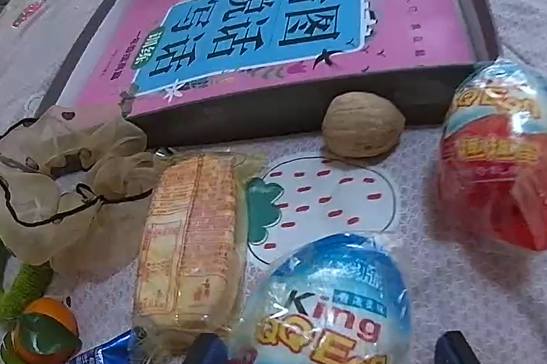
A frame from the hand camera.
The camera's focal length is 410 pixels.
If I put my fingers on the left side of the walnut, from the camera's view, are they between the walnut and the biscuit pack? yes
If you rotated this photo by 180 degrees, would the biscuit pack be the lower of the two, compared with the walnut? no
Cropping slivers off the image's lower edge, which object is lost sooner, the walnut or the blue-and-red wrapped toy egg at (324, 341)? the blue-and-red wrapped toy egg
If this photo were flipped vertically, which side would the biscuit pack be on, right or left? left
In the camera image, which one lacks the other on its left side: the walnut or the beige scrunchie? the beige scrunchie
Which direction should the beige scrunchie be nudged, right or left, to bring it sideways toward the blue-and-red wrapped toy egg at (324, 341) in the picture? right
